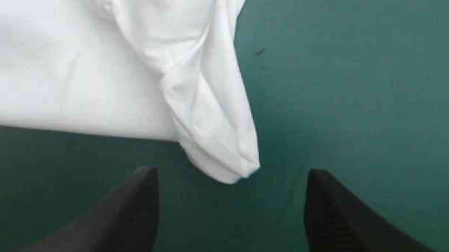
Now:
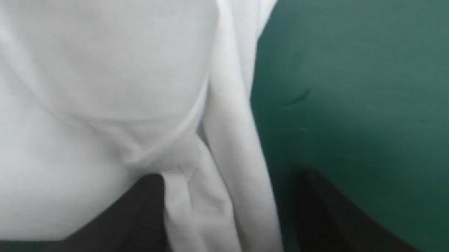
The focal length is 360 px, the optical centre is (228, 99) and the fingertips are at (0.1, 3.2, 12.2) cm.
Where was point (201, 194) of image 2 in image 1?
[203, 103]
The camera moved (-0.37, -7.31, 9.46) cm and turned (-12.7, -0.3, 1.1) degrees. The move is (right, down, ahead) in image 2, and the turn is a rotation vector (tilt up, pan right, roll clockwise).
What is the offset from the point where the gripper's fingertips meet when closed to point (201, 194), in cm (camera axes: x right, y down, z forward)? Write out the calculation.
Same point in image 1: (203, 103)
Lens distortion: small
With the camera's turn undone = (203, 103) rotated by (12.7, 0.3, -1.1) degrees = (204, 23)
Parallax in y = 23 − 194 = -171 px
Pixels from centre = 23 − 99 = -76 px
Depth = (focal length × move down − pixels from centre × move ahead) / parallax = (360 × (-7.31) − (-76) × 9.46) / (-171) = (-2631.6 − (-718.96)) / (-171) = -1912.64 / (-171) = 11.2 cm
Right of the camera = (x − centre x) × depth / focal length = (201 − 228) × 11.2 / 360 = -0.8 cm
Down from the camera = (y − centre y) × depth / focal length = (194 − 99) × 11.2 / 360 = 3.0 cm
Offset = (right, down, depth) − fingertips = (-0.8, 3.0, 11.2) − (0.1, 3.2, 12.2) = (-0.9, -0.2, -1.0) cm
Would the fingertips close on that exact spot? yes
